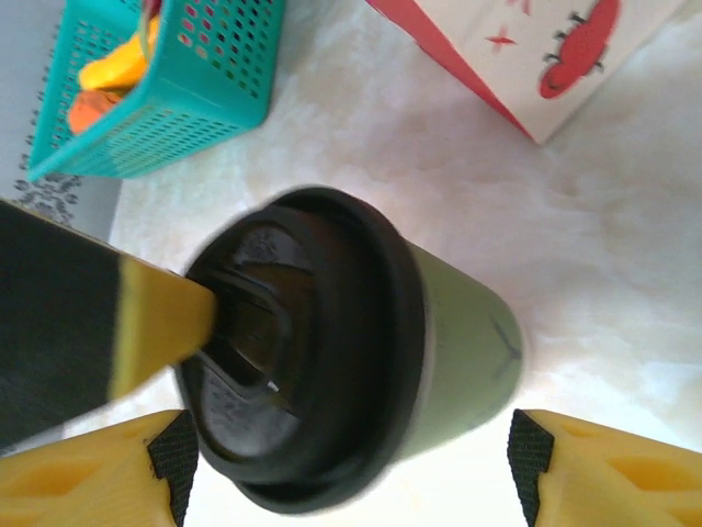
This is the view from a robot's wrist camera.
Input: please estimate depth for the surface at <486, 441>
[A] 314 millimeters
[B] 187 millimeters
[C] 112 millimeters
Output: B
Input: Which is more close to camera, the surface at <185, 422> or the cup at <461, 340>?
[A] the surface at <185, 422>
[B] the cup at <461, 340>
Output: A
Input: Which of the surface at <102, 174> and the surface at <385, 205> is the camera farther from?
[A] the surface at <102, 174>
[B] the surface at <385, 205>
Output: A
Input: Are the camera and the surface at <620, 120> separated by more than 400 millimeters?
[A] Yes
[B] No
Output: B
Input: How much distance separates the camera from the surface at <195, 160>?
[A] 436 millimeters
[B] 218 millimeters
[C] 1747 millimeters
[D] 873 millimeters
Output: A
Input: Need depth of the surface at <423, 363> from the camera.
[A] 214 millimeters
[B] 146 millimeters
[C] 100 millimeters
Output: C
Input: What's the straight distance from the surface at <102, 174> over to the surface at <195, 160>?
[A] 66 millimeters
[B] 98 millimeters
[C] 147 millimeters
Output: C
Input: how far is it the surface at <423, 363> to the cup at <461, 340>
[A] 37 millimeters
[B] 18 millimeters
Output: A
